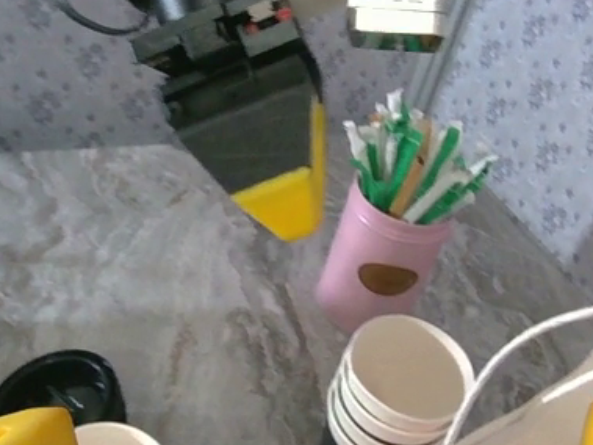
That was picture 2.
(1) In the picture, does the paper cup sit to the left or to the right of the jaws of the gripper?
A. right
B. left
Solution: A
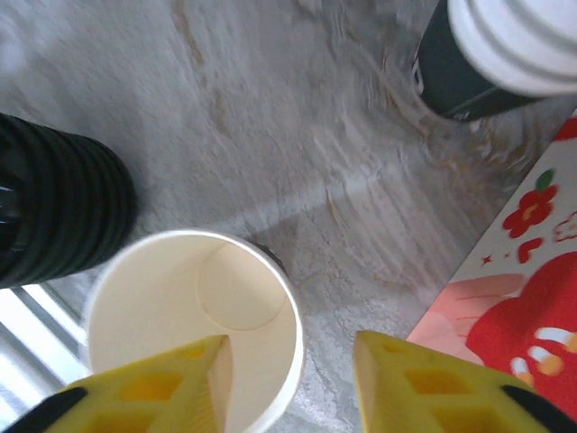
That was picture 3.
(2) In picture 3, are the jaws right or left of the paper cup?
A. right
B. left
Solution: A
